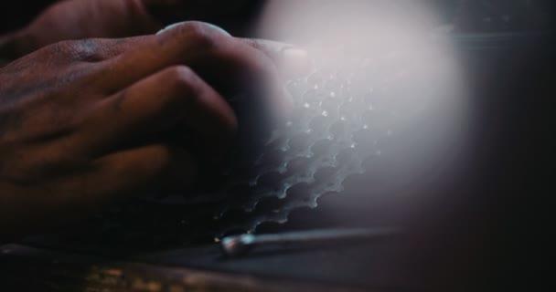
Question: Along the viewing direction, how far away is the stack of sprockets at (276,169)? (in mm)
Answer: 286 mm

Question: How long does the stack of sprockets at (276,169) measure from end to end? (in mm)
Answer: 157 mm

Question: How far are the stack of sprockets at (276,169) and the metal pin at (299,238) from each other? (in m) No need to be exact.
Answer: 0.05 m

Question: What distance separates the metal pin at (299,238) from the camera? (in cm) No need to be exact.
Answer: 24 cm

